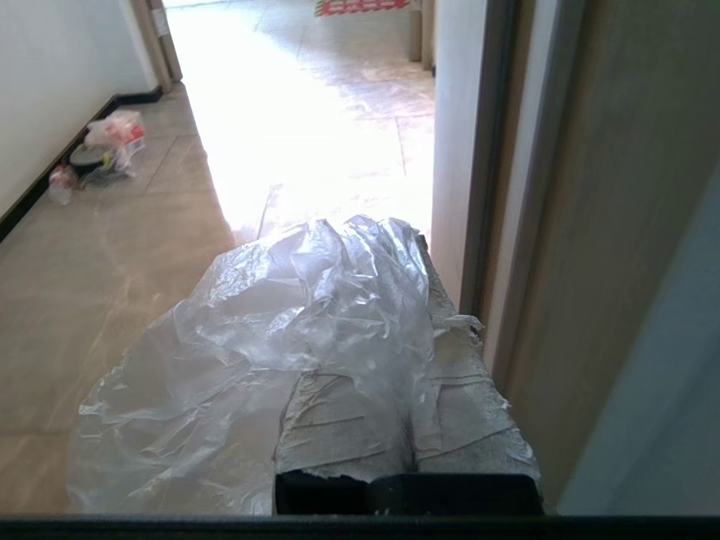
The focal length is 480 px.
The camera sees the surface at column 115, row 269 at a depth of 1.20 m.
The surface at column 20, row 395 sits 0.92 m from the camera.
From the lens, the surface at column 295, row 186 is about 1.44 m away.
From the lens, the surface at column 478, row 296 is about 0.38 m away.
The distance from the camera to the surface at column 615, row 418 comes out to 0.38 m.
